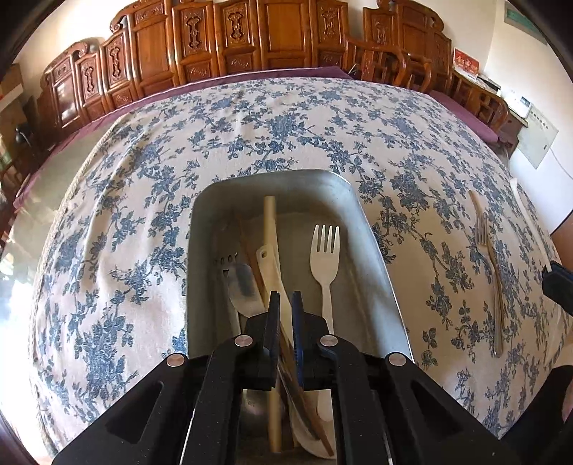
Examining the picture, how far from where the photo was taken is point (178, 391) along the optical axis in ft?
0.169

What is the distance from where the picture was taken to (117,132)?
35.0 centimetres

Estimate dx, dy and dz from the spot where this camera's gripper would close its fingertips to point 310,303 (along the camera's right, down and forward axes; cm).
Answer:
(1.9, 1.2, 3.6)

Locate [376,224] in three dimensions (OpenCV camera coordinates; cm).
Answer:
(9.1, -2.0, 21.0)

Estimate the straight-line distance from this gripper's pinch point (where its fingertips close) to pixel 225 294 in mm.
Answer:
63

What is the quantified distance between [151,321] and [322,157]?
264 mm

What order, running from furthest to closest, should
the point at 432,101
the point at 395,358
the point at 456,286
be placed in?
the point at 432,101, the point at 456,286, the point at 395,358

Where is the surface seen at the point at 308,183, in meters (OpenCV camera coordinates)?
(0.018, -0.050, 0.179)

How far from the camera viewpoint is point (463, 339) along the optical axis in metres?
0.142

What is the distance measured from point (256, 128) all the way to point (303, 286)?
0.259 metres

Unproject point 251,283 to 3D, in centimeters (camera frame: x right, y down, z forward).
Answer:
(-2.6, 3.0, 16.4)

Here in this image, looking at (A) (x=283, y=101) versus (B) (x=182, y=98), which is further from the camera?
(B) (x=182, y=98)

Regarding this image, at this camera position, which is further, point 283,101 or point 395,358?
point 283,101

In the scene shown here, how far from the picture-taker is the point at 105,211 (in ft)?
0.727

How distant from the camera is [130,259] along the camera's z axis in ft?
0.616

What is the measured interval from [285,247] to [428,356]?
6.34 inches

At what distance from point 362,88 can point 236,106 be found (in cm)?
33.3

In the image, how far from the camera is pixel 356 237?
166 mm

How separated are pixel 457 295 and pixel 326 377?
18.6cm

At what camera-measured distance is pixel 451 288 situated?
0.171 m

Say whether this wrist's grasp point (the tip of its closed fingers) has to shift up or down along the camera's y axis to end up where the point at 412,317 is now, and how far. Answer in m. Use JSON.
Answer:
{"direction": "down", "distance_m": 0.028}

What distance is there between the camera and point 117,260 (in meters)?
0.187

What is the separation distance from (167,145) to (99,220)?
0.162 meters

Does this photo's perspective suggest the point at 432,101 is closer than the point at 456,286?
No

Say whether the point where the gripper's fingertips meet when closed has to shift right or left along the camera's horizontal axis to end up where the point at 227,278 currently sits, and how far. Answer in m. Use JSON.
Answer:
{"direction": "left", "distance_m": 0.047}

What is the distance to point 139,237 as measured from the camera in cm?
20.1

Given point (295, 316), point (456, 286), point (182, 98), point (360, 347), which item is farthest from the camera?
point (182, 98)
